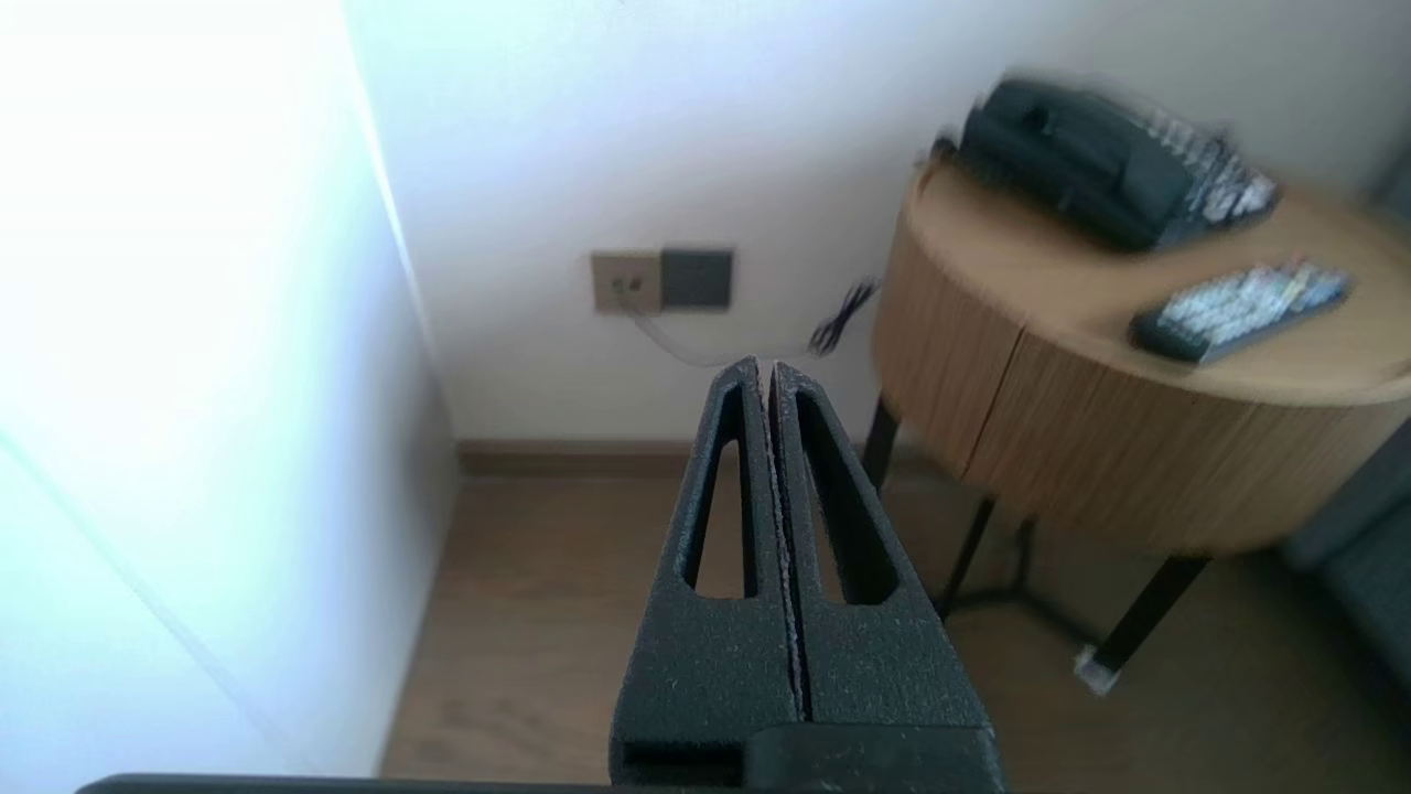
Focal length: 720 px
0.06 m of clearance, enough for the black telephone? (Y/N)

N.

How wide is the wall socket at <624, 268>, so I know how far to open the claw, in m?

Around 0.089 m.

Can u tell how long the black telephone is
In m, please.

Around 0.238 m.

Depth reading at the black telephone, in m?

Around 0.535 m.

